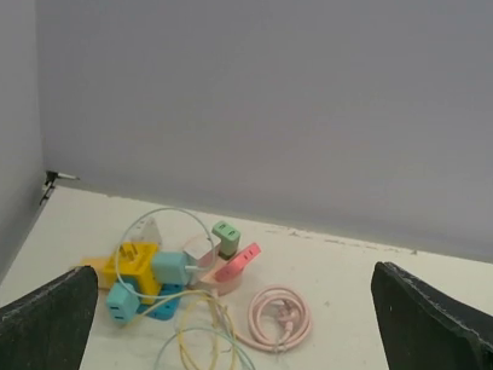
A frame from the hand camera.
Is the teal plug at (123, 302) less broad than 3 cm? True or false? false
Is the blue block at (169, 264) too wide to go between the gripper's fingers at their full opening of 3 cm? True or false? true
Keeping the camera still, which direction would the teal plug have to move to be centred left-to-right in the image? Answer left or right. right
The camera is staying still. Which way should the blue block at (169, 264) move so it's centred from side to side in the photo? right
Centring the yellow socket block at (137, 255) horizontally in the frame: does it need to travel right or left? right
